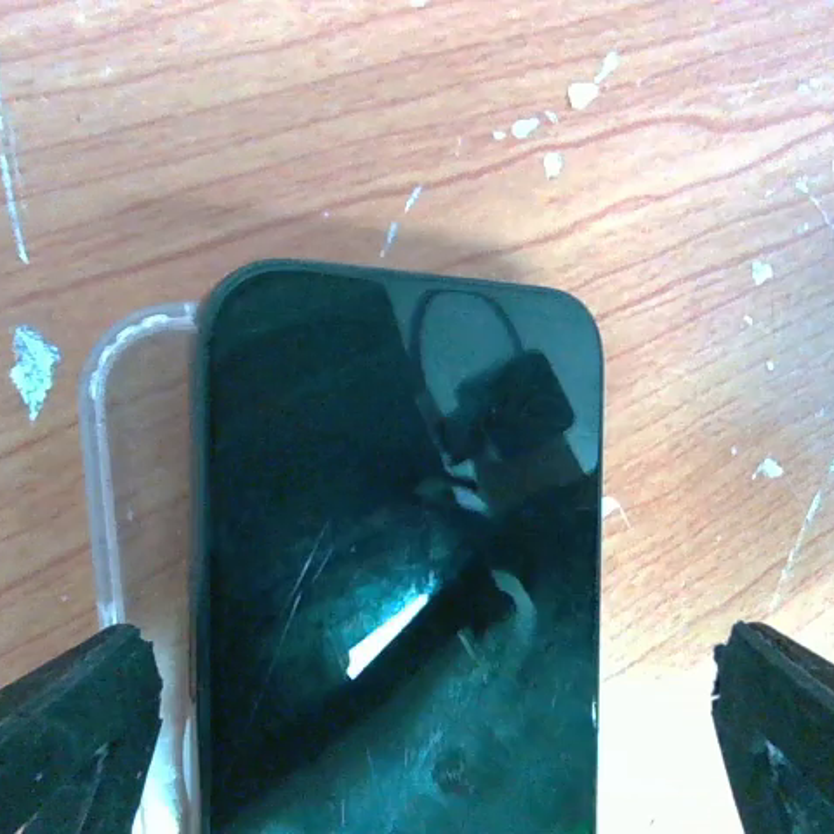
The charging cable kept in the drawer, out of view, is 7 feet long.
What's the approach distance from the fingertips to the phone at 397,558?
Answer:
0.5 in.
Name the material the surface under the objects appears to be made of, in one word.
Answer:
Wood
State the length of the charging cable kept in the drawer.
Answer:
7 feet
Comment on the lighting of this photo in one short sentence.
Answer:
The light is bright, washing out the lower right and leaving a glare on the dark screen.
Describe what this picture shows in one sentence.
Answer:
A dark, glossy phone-like device lies on a scuffed wood-grain surface beside a clear-edged item, with two dark gripper fingers at the lower edges.
